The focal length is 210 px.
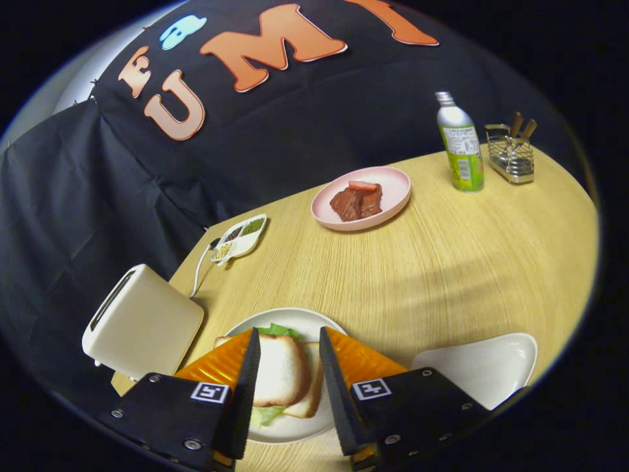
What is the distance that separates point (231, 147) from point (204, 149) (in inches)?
5.25

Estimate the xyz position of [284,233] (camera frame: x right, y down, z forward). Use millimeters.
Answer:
(-65, -6, 457)

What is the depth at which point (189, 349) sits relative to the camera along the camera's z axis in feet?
0.900

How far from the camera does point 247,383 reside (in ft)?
0.237

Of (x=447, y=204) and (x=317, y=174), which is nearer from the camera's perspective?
(x=447, y=204)

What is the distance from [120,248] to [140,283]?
0.813 m

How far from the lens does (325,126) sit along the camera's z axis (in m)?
0.538

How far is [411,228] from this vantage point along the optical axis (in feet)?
0.975

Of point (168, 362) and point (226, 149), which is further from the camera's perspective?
point (226, 149)

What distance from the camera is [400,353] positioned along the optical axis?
0.550ft

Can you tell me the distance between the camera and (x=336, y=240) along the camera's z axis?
36.0 centimetres

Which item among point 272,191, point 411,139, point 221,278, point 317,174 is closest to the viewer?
point 221,278

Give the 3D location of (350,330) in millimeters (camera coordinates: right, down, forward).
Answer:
(43, 118, 215)

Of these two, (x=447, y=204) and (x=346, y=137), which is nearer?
(x=447, y=204)

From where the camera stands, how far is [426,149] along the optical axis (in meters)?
0.498

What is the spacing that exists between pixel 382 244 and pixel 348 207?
9.8cm

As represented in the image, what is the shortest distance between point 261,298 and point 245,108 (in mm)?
620

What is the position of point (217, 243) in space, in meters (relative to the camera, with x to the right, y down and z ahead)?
(-0.282, 0.024, 0.586)

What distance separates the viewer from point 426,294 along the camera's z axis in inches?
8.21

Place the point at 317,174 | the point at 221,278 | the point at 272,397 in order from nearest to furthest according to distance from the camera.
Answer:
the point at 272,397, the point at 221,278, the point at 317,174

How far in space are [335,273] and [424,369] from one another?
9.17 inches

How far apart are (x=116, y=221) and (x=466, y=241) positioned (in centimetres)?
123.5

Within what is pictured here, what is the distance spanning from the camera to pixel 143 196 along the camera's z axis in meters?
0.810
